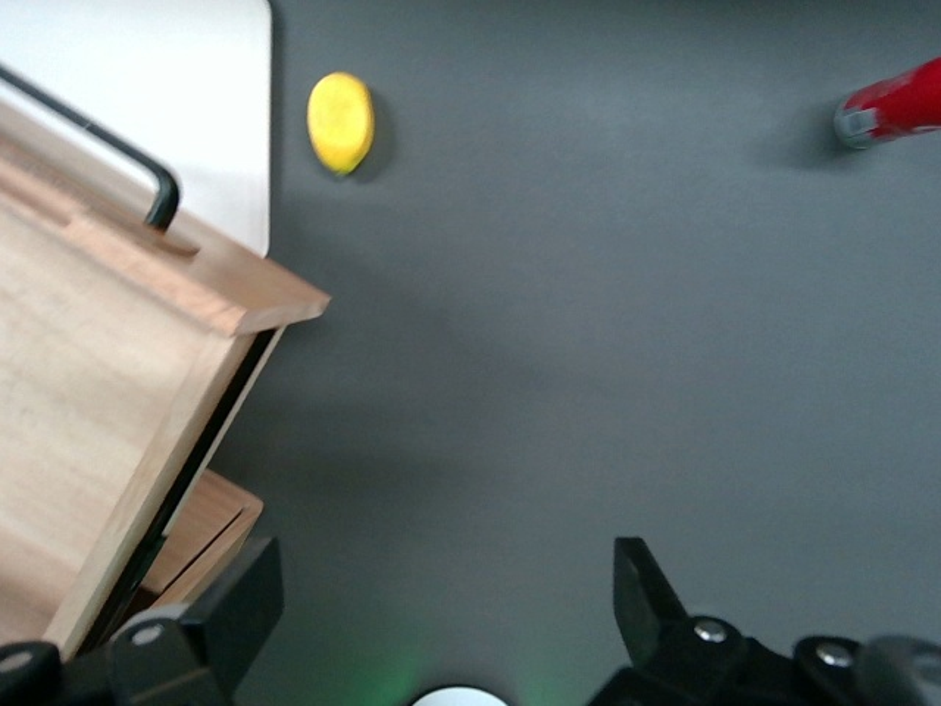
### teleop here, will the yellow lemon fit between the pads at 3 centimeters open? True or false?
False

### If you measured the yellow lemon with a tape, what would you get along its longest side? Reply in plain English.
I'd put the yellow lemon at 8.7 centimeters.

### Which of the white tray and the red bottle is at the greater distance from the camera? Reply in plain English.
I'd go with the white tray.

